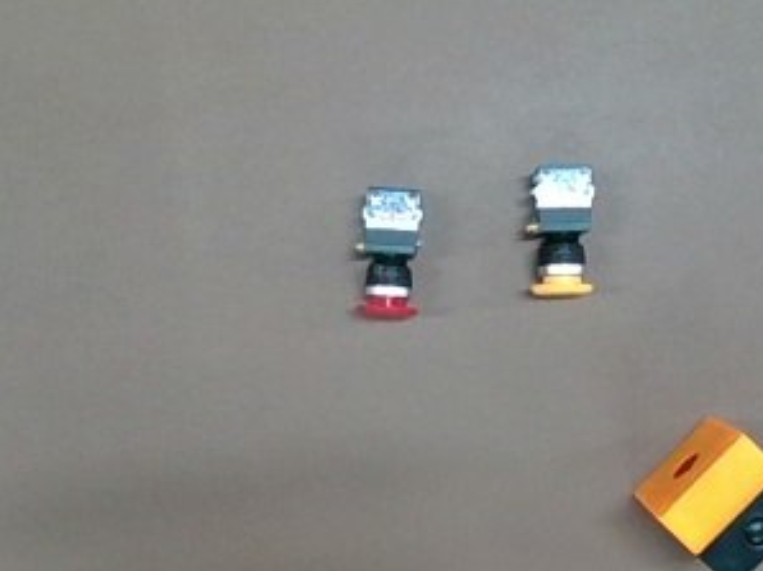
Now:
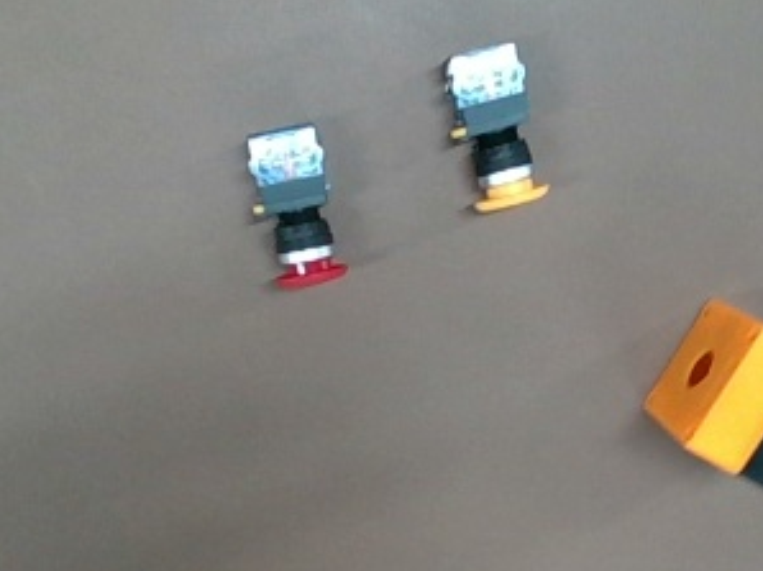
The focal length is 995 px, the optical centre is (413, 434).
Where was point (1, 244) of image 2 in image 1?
[151, 225]
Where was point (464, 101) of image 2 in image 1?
[542, 203]
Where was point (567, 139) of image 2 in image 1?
[617, 257]
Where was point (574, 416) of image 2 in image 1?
[573, 487]
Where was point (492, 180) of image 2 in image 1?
[550, 269]
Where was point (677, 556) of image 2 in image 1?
out of view
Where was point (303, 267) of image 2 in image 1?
[384, 300]
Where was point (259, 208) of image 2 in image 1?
[361, 246]
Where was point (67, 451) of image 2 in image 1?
[150, 405]
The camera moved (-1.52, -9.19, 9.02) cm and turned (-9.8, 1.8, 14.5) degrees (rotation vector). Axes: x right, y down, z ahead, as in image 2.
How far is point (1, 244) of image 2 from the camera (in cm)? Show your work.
In image 1: (151, 225)
Lens distortion: small
With the camera's turn undone = (151, 225) rotated by (9.8, -1.8, -14.5) degrees = (36, 120)
Disparity in y = 120 - 244 = -124 px
Pixels from centre = 120 - 434 = -314 px
Depth = (focal length · move down - pixels from centre · move ahead) / disparity = (995 · (-9.19) - (-314) · 9.02) / (-124) = (-9144.05 - (-2832.28)) / (-124) = -6311.77 / (-124) = 50.9 cm
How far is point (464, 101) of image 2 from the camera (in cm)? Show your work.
In image 1: (542, 203)
Lens distortion: small
With the camera's turn undone = (542, 203) rotated by (9.8, -1.8, -14.5) degrees = (430, -6)
Disparity in y = -6 - 101 = -107 px
Pixels from centre = -6 - 434 = -440 px
Depth = (focal length · move down - pixels from centre · move ahead) / disparity = (995 · (-9.19) - (-440) · 9.02) / (-107) = (-9144.05 - (-3968.8)) / (-107) = -5175.25 / (-107) = 48.4 cm
